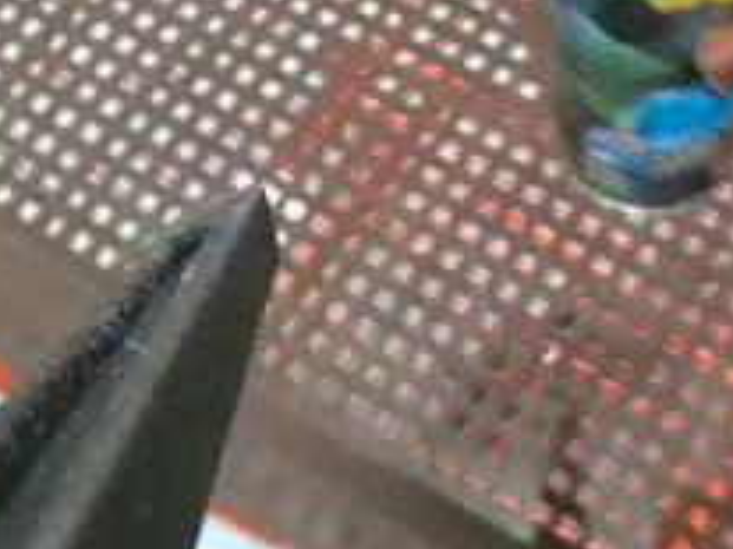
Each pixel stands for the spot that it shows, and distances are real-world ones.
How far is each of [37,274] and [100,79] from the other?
0.236 feet

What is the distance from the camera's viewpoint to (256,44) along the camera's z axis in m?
0.410

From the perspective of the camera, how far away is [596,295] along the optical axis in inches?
14.21

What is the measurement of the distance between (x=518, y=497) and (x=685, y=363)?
0.216 ft

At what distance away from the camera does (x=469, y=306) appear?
368 millimetres

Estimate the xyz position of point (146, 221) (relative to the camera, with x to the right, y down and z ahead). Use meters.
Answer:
(-0.066, -0.016, 0.396)

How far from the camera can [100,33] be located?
0.424m

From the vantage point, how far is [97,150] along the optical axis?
0.407 meters

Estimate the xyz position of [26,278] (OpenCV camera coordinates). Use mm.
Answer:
(-98, 2, 382)

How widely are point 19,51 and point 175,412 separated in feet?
1.128

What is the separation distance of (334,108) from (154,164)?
0.060 m

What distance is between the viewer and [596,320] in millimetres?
359

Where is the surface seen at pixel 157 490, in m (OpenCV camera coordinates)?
(-0.016, 0.018, 0.103)

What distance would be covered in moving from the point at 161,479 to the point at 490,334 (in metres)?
0.266

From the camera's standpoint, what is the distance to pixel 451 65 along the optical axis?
1.296 ft

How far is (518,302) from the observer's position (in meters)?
0.364

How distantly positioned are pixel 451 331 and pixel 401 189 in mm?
50

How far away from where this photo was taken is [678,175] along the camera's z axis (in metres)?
0.341
